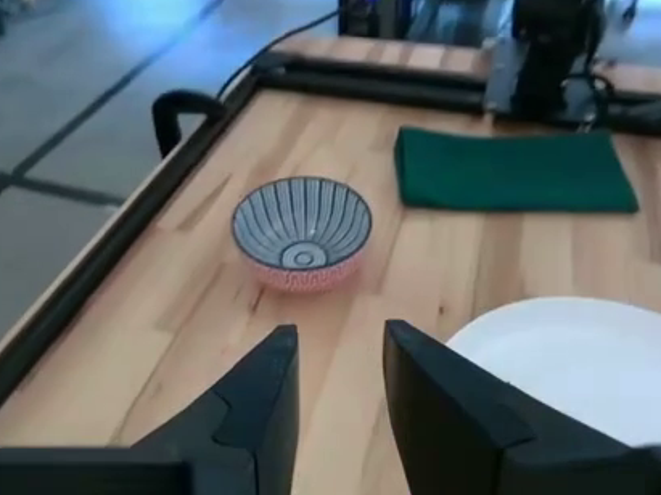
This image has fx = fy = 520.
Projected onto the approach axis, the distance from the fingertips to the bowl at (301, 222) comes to 37.1 centimeters.
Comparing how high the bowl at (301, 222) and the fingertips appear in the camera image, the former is higher.
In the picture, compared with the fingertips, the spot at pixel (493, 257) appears higher.
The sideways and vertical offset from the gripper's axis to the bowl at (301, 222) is 0.1 centimeters to the left and 8.2 centimeters down.
